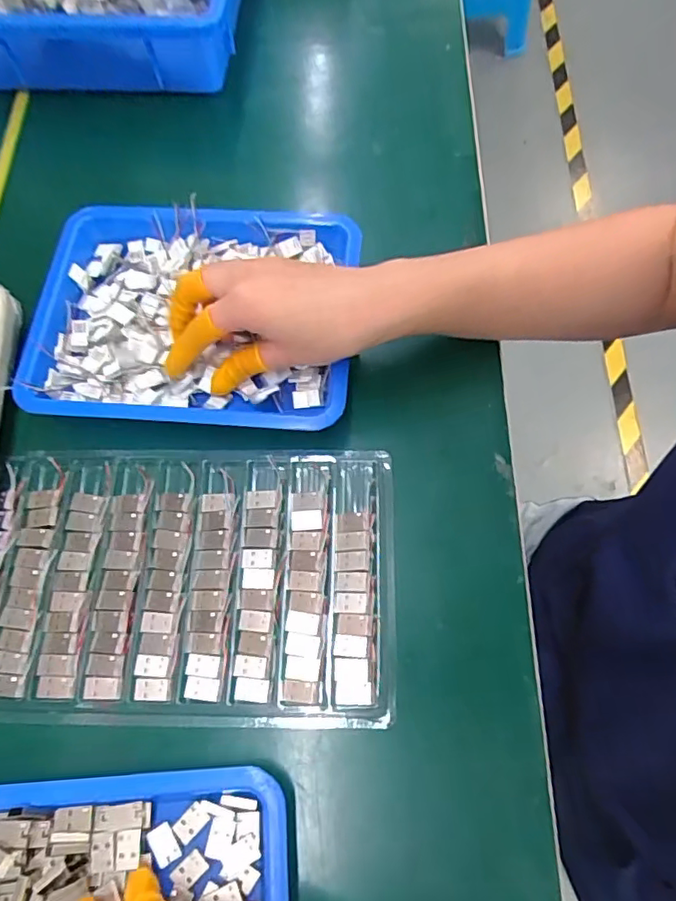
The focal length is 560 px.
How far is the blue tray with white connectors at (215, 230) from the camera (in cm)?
38.8
